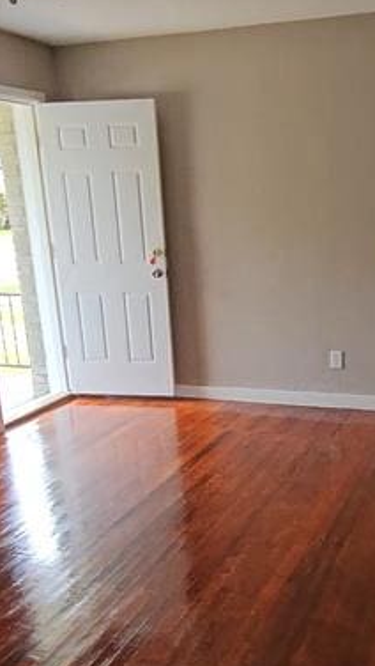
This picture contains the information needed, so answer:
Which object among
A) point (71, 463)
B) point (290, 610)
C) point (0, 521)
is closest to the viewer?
point (290, 610)

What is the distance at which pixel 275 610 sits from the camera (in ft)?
8.37

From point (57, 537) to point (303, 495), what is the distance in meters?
1.23

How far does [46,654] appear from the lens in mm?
2420

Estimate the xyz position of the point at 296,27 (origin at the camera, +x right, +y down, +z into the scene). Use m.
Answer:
(0.70, -1.90, 4.81)

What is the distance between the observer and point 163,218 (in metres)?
5.33

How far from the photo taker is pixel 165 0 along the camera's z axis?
422 centimetres

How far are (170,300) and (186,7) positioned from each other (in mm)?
1926

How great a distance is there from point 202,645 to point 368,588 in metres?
0.71

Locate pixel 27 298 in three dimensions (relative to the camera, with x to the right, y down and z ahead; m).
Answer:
(-1.26, -0.25, 6.00)

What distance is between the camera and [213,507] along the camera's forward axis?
3504 millimetres

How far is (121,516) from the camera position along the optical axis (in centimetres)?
349

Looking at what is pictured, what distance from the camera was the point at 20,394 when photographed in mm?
6172

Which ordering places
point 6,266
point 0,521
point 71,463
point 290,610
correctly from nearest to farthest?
point 290,610 < point 0,521 < point 71,463 < point 6,266

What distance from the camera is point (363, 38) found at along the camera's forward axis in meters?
4.65

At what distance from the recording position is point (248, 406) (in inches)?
206

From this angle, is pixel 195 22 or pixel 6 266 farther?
pixel 6 266

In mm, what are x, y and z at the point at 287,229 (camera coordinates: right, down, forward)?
(693, -695, 5032)

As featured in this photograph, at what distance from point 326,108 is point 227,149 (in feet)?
2.39

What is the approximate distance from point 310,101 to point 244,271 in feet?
3.87

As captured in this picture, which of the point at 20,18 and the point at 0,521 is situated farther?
the point at 20,18

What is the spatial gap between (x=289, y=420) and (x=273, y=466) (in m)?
0.89

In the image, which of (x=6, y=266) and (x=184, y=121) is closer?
(x=184, y=121)
